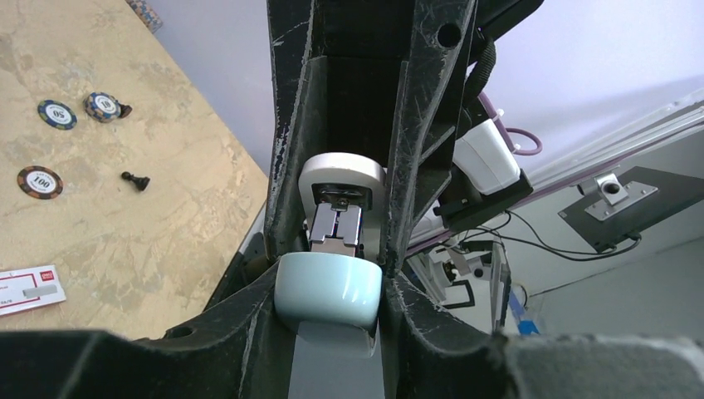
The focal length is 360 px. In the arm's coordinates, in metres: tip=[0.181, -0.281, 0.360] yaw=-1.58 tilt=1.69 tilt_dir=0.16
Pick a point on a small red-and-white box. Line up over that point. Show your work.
Small red-and-white box: at (30, 286)
Where the gripper would land: (338, 261)
Offset right in the picture ≈ -0.041 m
Offset up in the picture ≈ 0.117 m, after correcting for the viewing angle (in raw pixels, the point is below the landing spot)
Picture right, in the arm's axes = (cos(yaw), sin(yaw)) = (cos(-1.58), sin(-1.58)) = (-0.009, -1.000)
Picture up, in the arm's axes = (-sin(yaw), cos(yaw)) = (1.000, -0.009)
Move = offset right × picture right + offset up × picture up = -0.041 × (-0.009, -1.000) + 0.117 × (1.000, -0.009) = (0.117, 0.040) m
Target = tip + move = (0.181, -0.281) + (0.117, 0.040) = (0.298, -0.241) m
Length of the move = √(0.117² + 0.040²) = 0.124 m
Lined up before the move (within 0.02 m)? 0.124 ≥ 0.02, so no
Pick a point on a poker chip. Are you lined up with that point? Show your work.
Poker chip: at (40, 183)
Where the gripper would land: (338, 261)
Offset right in the picture ≈ -0.103 m
Offset up in the picture ≈ 0.219 m
Picture right, in the arm's axes = (cos(yaw), sin(yaw)) = (cos(-1.58), sin(-1.58)) = (-0.009, -1.000)
Picture up, in the arm's axes = (-sin(yaw), cos(yaw)) = (1.000, -0.009)
Move = offset right × picture right + offset up × picture up = -0.103 × (-0.009, -1.000) + 0.219 × (1.000, -0.009) = (0.220, 0.101) m
Target = tip + move = (0.181, -0.281) + (0.220, 0.101) = (0.401, -0.180) m
Length of the move = √(0.220² + 0.101²) = 0.242 m
Lined up (within 0.02 m)? 0.242 ≥ 0.02, so no
